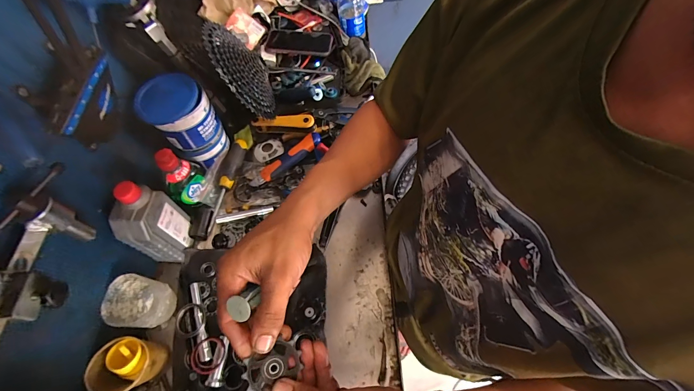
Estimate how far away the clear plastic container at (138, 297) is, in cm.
47.8
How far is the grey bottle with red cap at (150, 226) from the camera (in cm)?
49.5
